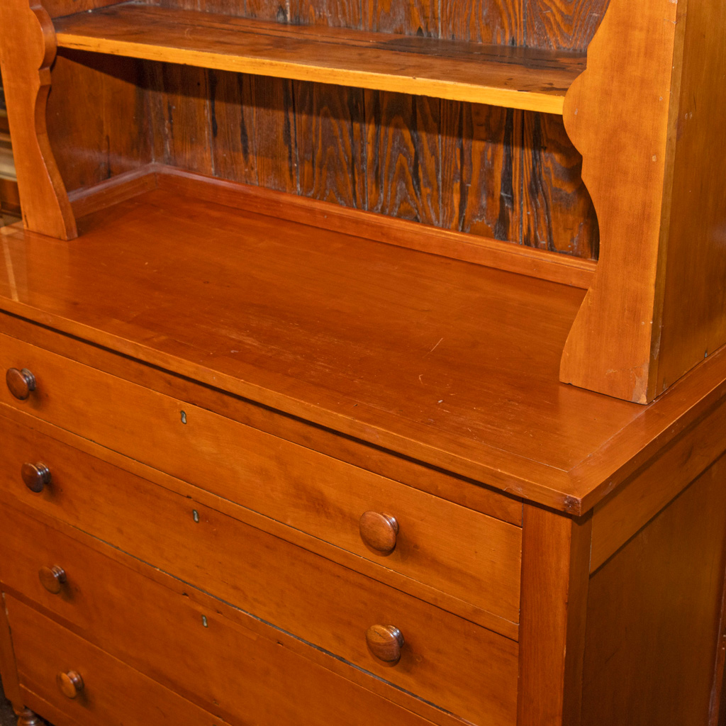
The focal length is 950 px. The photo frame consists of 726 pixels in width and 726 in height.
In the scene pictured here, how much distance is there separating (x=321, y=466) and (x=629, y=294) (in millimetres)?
458

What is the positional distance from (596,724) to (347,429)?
0.54m

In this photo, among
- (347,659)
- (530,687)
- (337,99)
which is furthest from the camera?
(337,99)

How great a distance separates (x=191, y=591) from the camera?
1588 mm

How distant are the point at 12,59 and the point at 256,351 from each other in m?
0.77

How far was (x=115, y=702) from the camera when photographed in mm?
1854

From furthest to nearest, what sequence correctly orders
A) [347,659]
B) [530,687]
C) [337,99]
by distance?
1. [337,99]
2. [347,659]
3. [530,687]

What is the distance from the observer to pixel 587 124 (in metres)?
1.11

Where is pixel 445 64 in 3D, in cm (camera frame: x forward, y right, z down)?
(132, 11, -41)

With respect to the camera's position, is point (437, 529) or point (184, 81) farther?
point (184, 81)

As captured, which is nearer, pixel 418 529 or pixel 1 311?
pixel 418 529

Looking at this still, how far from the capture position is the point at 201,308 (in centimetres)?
150

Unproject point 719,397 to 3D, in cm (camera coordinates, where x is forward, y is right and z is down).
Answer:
(126, 47, 5)

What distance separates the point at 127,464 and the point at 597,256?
2.73 feet

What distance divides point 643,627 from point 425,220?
77 centimetres

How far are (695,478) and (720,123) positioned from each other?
490 millimetres

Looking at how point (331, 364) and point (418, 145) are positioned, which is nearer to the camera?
point (331, 364)

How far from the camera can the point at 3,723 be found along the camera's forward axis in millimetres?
2145

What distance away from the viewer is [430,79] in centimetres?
123

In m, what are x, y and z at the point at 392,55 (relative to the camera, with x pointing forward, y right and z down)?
(1.38, 0.04, -0.45)

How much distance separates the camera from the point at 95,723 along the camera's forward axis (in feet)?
6.30

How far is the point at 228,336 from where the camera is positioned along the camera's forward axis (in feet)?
4.62

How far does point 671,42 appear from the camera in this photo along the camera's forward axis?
1.01 metres
